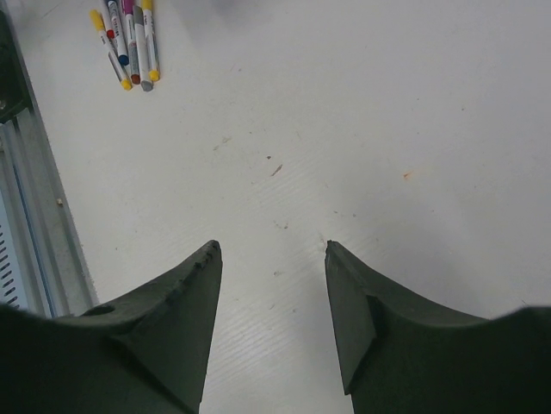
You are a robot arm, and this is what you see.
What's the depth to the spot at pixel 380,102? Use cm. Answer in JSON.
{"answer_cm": 31.2}
